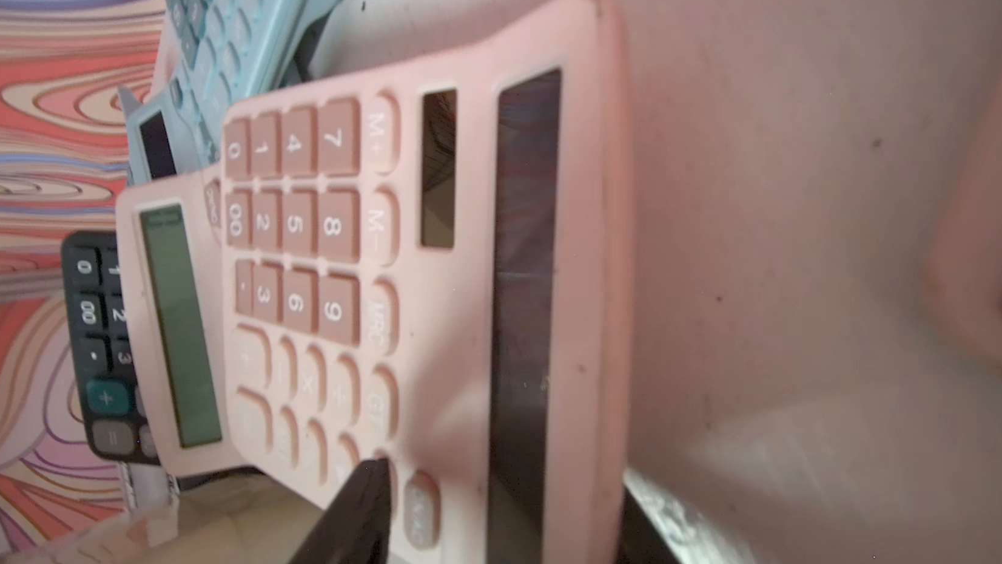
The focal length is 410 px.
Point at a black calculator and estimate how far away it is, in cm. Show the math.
Position in the image: (120, 439)
Endpoints: (80, 231), (125, 461)
Span in the image = √((125 − 80)² + (461 − 231)²) = 234 px
Actual span ≈ 11.8 cm
Distance = focal length × actual span / span in the image = 410 × 11.8 / 234 = 20.7 cm
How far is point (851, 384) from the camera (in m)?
0.070
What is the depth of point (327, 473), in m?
0.115
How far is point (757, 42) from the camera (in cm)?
7.3
